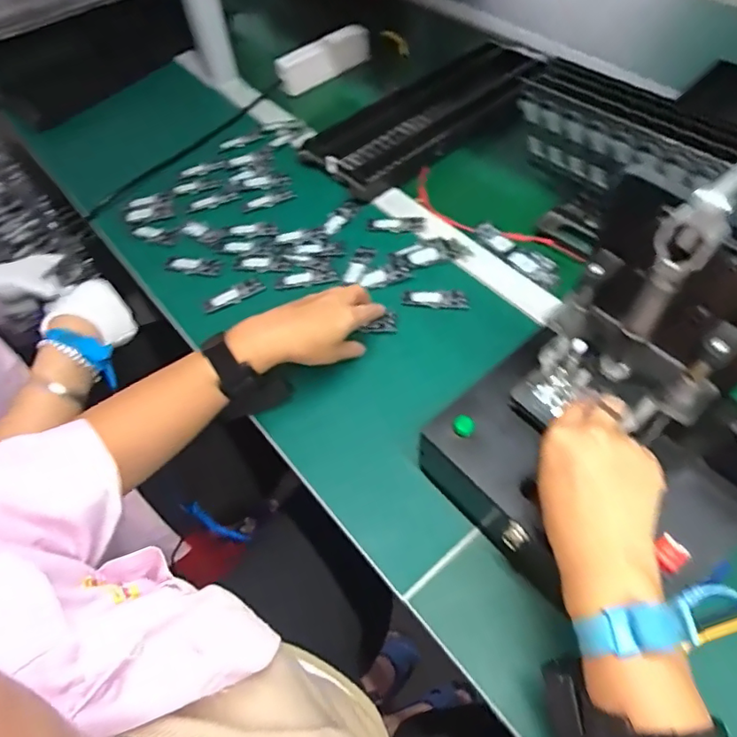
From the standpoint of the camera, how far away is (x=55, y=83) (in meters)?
1.069

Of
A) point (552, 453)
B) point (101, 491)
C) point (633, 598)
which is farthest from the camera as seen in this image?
point (101, 491)

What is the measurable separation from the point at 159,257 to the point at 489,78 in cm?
57.4

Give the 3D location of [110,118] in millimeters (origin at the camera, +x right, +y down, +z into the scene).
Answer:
(-429, -416, 897)

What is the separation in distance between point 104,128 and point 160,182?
0.211m

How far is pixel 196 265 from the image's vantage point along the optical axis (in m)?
0.679

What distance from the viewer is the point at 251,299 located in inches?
25.23

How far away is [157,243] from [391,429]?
1.328ft

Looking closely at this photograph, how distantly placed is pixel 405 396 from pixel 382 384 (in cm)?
2.7

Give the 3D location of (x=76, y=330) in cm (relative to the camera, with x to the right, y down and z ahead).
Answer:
(-30.7, -4.0, 56.8)

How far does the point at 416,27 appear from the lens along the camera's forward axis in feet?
3.223

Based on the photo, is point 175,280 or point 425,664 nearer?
point 175,280

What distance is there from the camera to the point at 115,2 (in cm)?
100.1

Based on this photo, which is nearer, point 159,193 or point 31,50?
point 159,193

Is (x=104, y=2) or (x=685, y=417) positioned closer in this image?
(x=685, y=417)

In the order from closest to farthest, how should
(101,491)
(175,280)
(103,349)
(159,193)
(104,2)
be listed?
1. (101,491)
2. (103,349)
3. (175,280)
4. (159,193)
5. (104,2)

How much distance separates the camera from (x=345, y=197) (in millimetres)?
726

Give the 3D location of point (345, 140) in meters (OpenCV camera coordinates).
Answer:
(-0.033, -0.332, 0.784)

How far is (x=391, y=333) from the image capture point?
23.54 inches

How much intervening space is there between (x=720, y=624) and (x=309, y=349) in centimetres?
39.2

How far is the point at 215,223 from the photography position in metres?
0.723

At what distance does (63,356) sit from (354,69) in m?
0.710

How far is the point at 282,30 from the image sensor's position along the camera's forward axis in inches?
48.76
